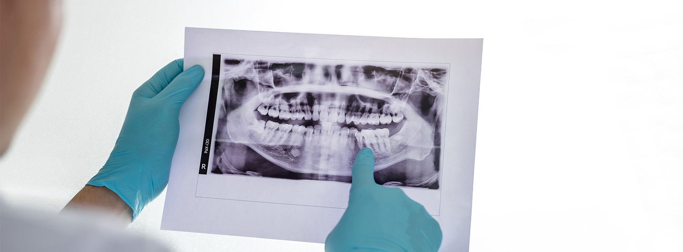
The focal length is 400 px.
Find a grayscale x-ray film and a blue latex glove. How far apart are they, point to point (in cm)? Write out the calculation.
Grayscale x-ray film: pixel (329, 118), depth ≈ 40.0 cm
Blue latex glove: pixel (149, 137), depth ≈ 40.5 cm
Offset in the image plane ≈ 18.5 cm
Depth offset = 40.5 - 40.0 = 0.5 cm
Total distance = √(offset in the image plane² + depth offset²) = √(18.5² + 0.5²) = 18.5 cm
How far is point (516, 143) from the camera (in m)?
0.39
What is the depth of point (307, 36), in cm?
41.0
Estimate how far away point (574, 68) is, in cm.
39.5
